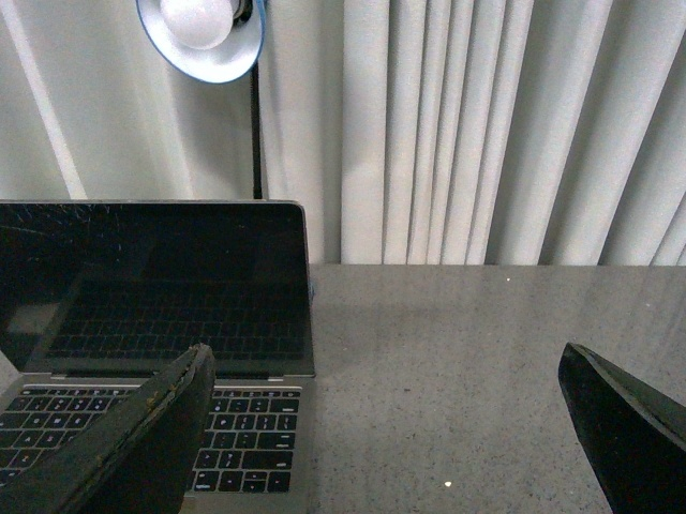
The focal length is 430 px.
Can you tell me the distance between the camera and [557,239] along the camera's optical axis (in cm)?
64.2

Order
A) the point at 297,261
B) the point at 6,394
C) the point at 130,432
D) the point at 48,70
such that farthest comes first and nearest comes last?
the point at 48,70, the point at 6,394, the point at 297,261, the point at 130,432

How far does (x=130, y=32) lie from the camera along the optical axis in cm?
51.7

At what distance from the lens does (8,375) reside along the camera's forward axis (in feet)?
1.484

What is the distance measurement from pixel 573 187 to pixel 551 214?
4.9cm

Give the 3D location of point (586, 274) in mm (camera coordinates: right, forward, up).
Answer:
(353, 615, -18)

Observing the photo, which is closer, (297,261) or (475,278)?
(297,261)

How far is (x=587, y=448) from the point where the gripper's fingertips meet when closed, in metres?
0.048

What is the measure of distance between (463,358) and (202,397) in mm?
416

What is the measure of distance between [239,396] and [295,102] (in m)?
0.340

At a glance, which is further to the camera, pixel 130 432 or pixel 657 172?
pixel 657 172

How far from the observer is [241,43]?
1.273ft

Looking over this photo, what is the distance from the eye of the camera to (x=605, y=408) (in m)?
0.084

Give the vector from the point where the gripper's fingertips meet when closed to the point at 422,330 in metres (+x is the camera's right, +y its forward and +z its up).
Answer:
(0.087, 0.412, -0.059)

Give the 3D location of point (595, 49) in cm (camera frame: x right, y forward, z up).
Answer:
(28.0, 47.0, 23.7)

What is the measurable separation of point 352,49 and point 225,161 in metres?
0.231

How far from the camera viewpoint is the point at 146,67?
530mm

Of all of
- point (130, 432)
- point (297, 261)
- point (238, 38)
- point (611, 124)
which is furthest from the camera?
point (611, 124)

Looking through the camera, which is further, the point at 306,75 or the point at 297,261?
the point at 306,75

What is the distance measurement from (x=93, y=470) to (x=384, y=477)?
332mm

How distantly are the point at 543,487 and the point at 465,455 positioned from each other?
6.3 centimetres

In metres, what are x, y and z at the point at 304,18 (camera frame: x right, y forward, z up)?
(-0.043, 0.472, 0.272)

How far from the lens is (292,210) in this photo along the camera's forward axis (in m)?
0.305

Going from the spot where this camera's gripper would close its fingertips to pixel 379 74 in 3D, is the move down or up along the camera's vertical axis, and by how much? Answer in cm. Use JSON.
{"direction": "up", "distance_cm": 23.6}

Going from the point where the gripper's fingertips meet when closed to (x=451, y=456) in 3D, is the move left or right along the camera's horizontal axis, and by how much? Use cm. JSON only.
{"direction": "right", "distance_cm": 8.5}

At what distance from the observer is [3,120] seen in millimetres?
552

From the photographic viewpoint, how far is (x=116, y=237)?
0.330 metres
